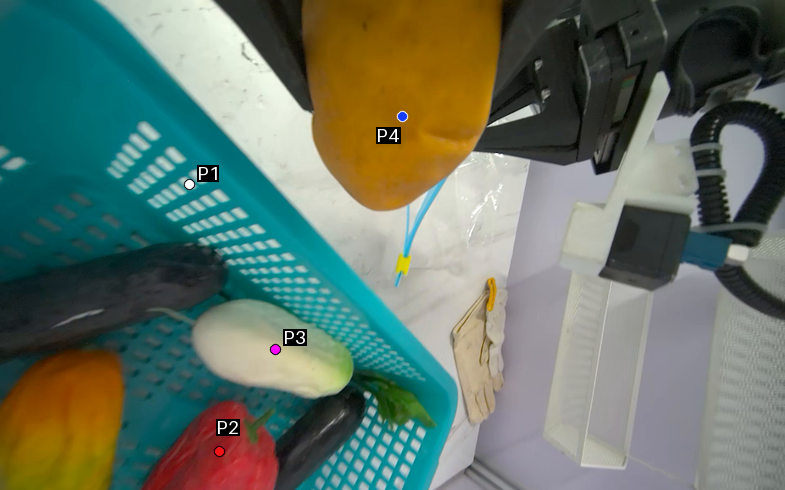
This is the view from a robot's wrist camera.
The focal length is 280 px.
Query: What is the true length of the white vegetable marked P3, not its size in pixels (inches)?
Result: Around 4.9 in, longest side.
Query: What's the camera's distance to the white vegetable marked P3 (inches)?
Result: Roughly 7.5 in from the viewpoint.
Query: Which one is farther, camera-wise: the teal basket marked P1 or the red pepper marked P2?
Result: The more distant is the red pepper.
